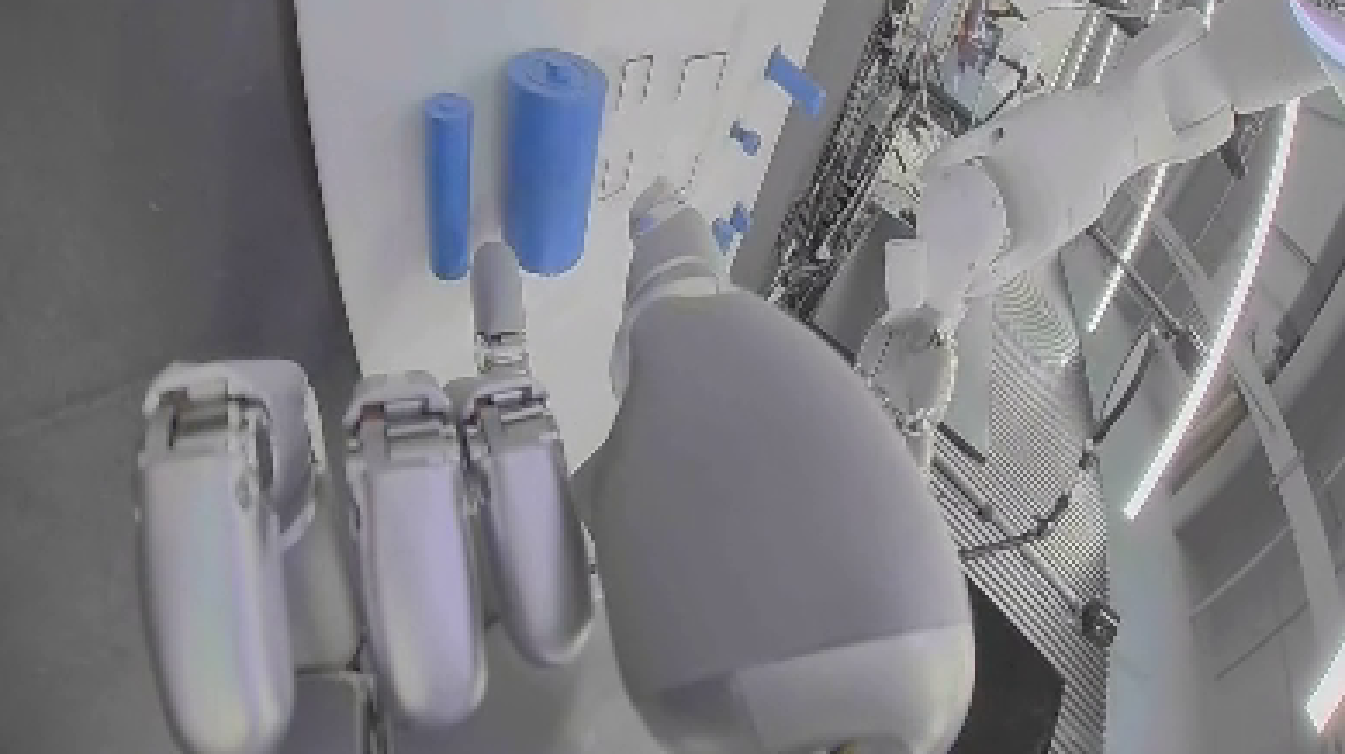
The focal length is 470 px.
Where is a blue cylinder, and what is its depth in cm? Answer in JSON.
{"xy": [554, 98], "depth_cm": 13.1}
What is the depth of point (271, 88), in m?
0.092
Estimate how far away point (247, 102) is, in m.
0.088
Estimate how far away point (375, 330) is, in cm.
15.6
